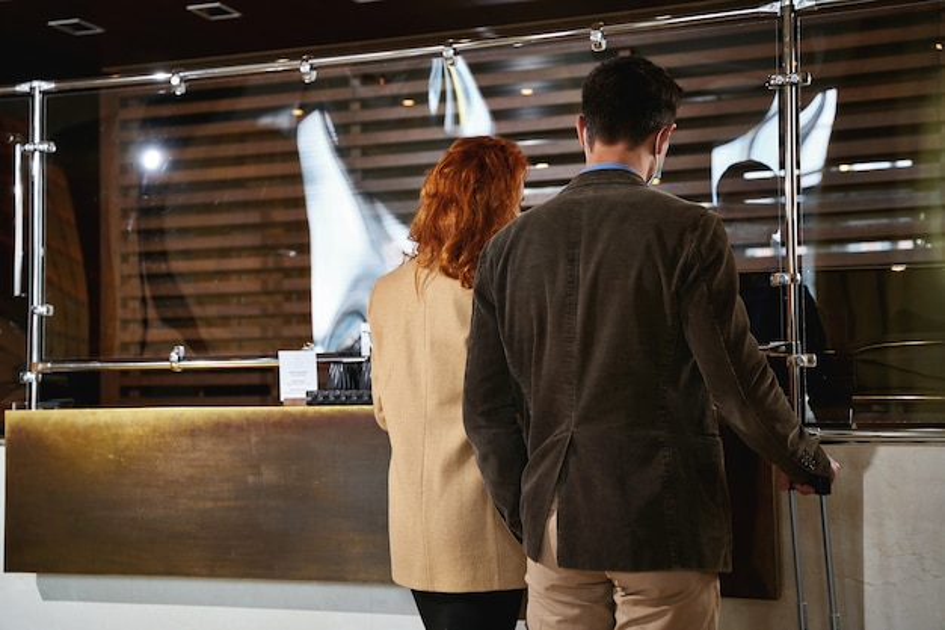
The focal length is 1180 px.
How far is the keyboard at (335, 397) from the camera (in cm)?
335.0
